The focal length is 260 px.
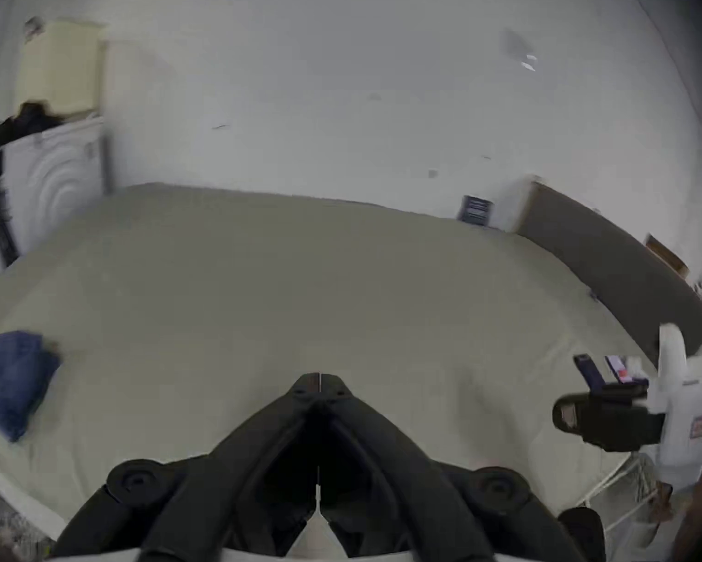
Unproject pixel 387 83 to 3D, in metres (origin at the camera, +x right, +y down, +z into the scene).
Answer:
(0.175, -0.812, 0.875)

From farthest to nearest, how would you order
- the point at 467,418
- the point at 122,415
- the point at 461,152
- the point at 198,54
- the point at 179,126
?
the point at 461,152 > the point at 179,126 > the point at 198,54 > the point at 467,418 > the point at 122,415

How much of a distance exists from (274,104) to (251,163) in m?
0.276

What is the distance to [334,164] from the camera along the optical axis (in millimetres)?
1056

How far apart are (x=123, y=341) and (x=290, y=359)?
0.264m

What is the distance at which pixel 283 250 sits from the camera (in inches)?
23.66

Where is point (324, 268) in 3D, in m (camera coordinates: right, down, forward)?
(-0.057, -0.027, 0.571)

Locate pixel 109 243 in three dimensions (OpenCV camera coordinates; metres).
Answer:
(-0.588, -0.086, 0.449)

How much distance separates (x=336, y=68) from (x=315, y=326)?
1.007 m

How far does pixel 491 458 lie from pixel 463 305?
349mm

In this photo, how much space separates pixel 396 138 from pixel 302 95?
0.440 meters

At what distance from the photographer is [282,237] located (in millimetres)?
652

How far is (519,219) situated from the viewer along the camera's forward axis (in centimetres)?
123.3

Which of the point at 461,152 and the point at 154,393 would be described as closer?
the point at 154,393

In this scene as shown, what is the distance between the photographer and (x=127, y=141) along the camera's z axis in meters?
0.813

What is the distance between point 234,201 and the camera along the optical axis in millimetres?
819

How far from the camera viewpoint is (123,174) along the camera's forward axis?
899mm

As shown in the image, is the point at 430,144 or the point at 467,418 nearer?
the point at 467,418

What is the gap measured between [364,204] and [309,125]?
1.358 feet

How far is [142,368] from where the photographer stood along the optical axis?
0.884ft

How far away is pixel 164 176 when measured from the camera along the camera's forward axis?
37.73 inches

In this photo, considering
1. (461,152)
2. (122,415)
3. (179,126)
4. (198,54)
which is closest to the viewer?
(122,415)

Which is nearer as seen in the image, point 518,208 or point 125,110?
point 125,110
